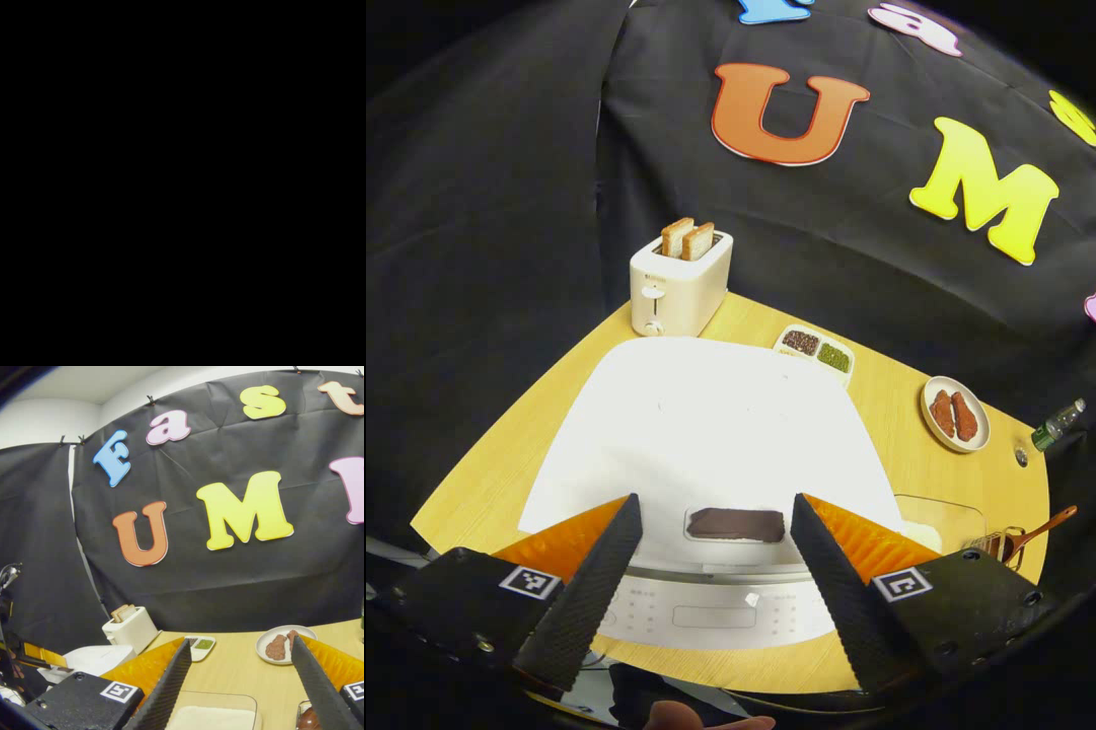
what is the distance from camera to pixel (282, 522) minus the distance to the wooden table located at (236, 671)
Answer:
about 21.7 cm
Estimate how far from the lens pixel (245, 489) is.
Answer:
about 76.0 cm
What's the camera's distance to pixel (169, 600)?
Answer:
about 93.8 cm
How far from the camera would you say pixel (164, 626) is?
Answer:
about 96.7 cm
